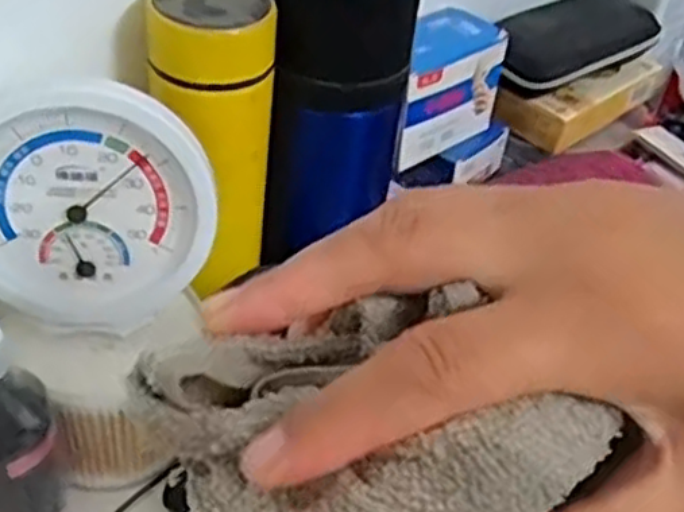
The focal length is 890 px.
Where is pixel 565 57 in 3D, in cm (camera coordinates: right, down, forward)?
(15.3, -13.6, 61.4)

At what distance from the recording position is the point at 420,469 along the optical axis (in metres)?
0.18

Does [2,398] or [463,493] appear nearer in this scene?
[463,493]

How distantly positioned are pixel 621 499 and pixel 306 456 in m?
0.07

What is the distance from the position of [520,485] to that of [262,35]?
309 millimetres

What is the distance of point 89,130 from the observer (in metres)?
0.41

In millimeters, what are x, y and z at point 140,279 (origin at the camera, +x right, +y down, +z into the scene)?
(-104, 12, 455)

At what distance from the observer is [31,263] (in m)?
0.44

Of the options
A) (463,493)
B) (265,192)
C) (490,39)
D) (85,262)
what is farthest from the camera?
(490,39)

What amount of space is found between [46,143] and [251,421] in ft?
0.85

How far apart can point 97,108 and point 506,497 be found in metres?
0.29

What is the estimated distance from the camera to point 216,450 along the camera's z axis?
0.19m

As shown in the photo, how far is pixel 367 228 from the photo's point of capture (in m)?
0.20

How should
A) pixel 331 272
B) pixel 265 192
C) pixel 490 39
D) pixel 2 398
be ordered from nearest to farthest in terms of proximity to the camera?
pixel 331 272, pixel 2 398, pixel 265 192, pixel 490 39

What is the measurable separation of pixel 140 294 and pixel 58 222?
59 millimetres

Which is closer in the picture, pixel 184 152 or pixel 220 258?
pixel 184 152

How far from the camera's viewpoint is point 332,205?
53.6 centimetres

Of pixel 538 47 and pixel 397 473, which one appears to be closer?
pixel 397 473

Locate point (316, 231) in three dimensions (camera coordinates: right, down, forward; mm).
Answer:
(-16, -15, 538)

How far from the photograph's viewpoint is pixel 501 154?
658mm

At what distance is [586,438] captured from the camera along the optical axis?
186 mm

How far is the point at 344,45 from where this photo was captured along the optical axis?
45.9 cm

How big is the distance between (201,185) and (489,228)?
0.25 metres
